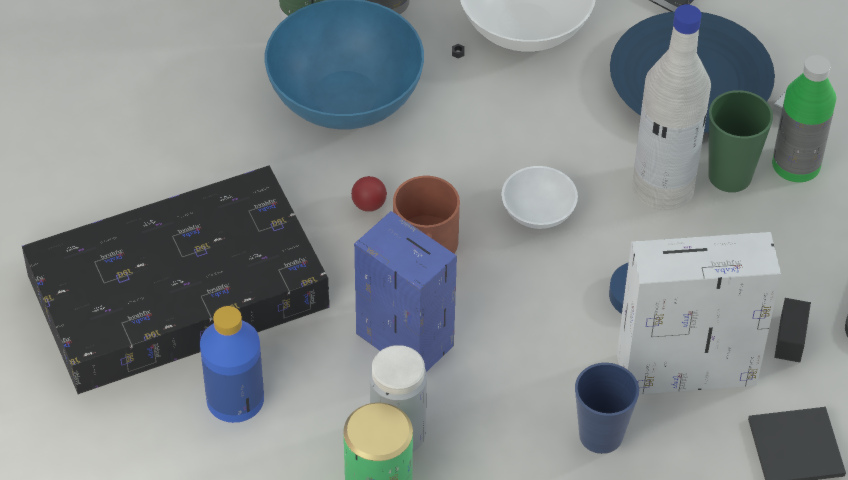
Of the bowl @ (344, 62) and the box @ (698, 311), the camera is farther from the bowl.
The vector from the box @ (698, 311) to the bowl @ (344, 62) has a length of 0.65 metres.
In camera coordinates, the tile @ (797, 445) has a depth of 2.55 metres.
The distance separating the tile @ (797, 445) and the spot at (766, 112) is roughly 0.42 metres.
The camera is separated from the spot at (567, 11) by 2.95 metres.
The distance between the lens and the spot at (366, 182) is 2.73 metres.
